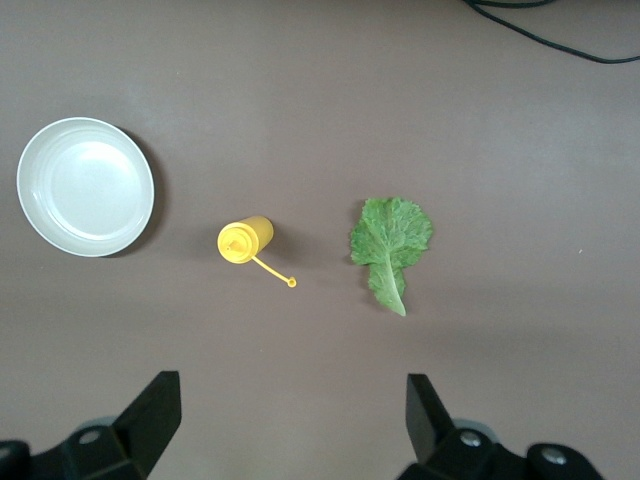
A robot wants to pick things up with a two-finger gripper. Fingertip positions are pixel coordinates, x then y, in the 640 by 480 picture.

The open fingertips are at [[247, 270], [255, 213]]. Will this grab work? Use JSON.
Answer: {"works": true}

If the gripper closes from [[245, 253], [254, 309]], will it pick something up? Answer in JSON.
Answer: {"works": false, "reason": "finger_hits_object"}

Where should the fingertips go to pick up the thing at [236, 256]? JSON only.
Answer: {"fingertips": [[217, 254], [270, 241]]}

